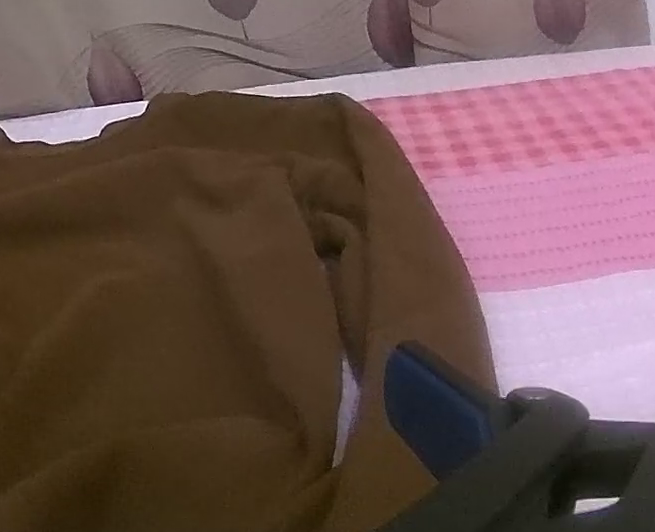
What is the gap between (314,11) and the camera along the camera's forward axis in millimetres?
675

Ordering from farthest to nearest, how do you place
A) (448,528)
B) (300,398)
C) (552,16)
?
(552,16) > (300,398) > (448,528)

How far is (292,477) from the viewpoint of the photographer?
9.95 inches

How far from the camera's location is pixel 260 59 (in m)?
0.699

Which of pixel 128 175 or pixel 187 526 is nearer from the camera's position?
pixel 187 526

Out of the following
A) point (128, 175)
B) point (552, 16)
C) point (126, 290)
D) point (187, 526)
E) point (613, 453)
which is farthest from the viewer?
point (552, 16)

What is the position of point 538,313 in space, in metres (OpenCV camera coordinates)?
(0.107, 0.025, 0.366)

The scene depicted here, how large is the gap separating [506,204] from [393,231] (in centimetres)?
10.6

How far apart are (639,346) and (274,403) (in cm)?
17.4

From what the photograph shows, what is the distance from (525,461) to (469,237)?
1.173 ft

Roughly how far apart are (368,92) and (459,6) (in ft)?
0.391

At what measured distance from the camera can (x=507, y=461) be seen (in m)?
0.082

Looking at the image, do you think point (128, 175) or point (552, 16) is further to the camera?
point (552, 16)

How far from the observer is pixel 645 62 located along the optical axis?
64.6 centimetres

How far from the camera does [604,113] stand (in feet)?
1.836

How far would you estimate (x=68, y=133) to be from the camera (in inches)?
25.78

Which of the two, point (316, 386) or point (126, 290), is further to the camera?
point (126, 290)

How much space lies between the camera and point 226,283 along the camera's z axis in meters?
0.370

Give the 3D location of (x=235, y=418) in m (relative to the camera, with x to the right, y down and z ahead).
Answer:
(-0.033, 0.058, 0.280)

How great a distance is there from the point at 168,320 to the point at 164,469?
0.130m

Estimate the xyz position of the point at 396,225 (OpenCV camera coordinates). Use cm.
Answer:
(3.6, -2.1, 39.5)

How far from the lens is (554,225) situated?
1.417 feet

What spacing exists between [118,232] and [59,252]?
0.131 ft
